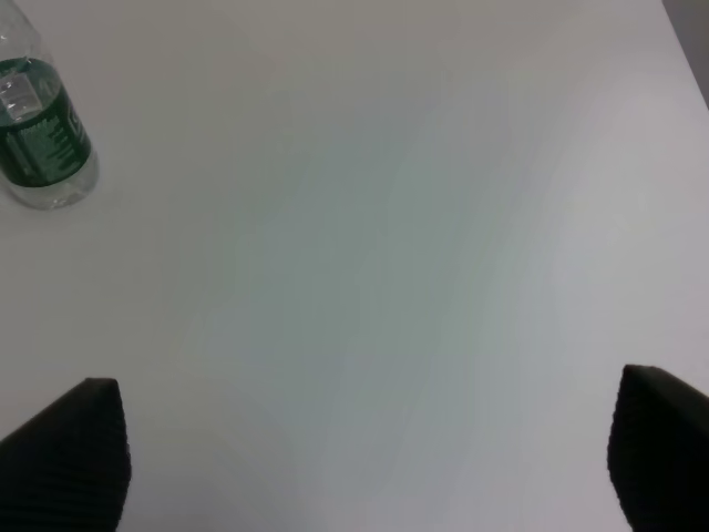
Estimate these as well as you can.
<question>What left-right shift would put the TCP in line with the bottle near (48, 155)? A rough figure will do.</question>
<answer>Maybe 6 in to the left.</answer>
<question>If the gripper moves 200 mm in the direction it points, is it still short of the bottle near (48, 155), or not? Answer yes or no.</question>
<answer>yes</answer>
